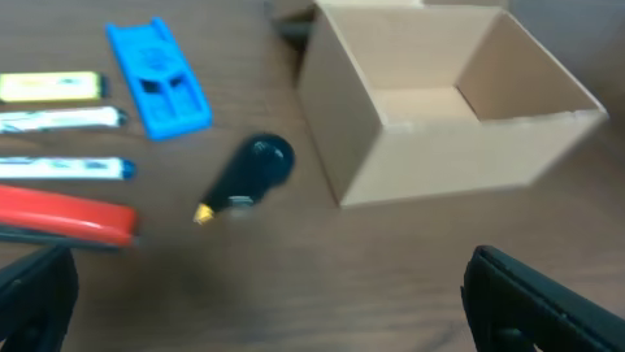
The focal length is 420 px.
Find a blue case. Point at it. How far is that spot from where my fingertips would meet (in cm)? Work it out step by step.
Where the fingertips would meet: pixel (263, 268), depth ≈ 9.5 cm
Blue case: pixel (176, 112), depth ≈ 34.8 cm
Forward = object depth − fingertip depth = 34.8 − 9.5 = 25.3 cm
Right of the fingertips ≈ -7.4 cm
Down from the fingertips ≈ -3.9 cm
Straight-line distance = √(forward² + right² + down²) = √(25.3² + (-7.4)² + (-3.9)²) = 26.6 cm
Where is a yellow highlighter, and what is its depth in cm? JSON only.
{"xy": [74, 85], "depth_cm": 35.4}
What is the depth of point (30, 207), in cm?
25.7
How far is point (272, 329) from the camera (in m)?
0.26
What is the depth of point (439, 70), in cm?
43.5
